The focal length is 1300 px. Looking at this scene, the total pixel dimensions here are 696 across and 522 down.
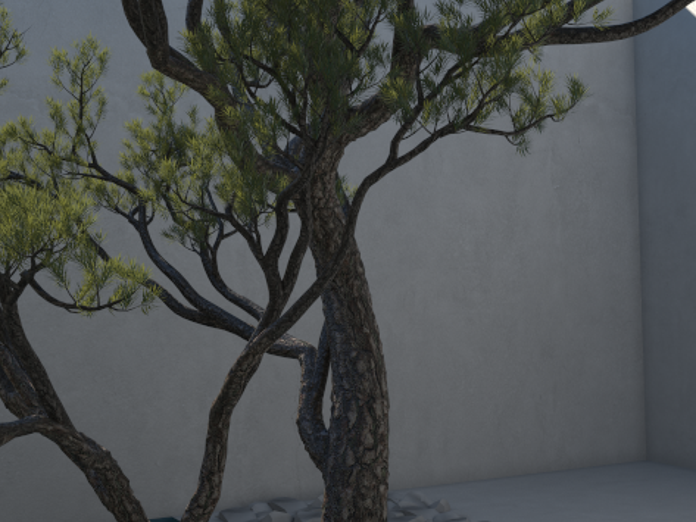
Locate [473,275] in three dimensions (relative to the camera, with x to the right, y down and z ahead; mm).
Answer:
(640, 75, 6641)

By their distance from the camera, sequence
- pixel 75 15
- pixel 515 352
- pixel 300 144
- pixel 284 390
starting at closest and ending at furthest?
pixel 300 144 < pixel 75 15 < pixel 284 390 < pixel 515 352

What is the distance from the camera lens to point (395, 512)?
18.6 feet

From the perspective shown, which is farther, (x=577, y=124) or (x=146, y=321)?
(x=577, y=124)

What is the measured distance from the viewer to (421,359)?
651 centimetres

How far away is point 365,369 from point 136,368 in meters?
2.96

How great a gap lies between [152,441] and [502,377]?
6.16 ft

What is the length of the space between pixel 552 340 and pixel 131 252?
91.1 inches

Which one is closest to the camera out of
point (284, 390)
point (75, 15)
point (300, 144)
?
point (300, 144)

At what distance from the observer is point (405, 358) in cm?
647

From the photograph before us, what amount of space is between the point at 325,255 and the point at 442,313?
11.4 ft

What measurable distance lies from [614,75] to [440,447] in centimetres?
224

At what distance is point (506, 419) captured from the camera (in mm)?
6716

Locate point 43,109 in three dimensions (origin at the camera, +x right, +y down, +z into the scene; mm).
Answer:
(-1331, -662, 5724)

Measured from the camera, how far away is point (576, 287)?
691 cm

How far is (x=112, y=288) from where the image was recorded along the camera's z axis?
5843 millimetres

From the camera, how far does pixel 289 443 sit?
20.3 ft

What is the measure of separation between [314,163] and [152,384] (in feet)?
11.9

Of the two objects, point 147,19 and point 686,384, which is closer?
point 147,19

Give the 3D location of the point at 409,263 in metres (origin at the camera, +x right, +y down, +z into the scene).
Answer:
(0.31, 0.01, 6.49)

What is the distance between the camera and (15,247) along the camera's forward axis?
2135 mm

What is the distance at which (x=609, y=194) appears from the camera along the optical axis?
702cm

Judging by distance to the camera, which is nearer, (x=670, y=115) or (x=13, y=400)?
(x=13, y=400)
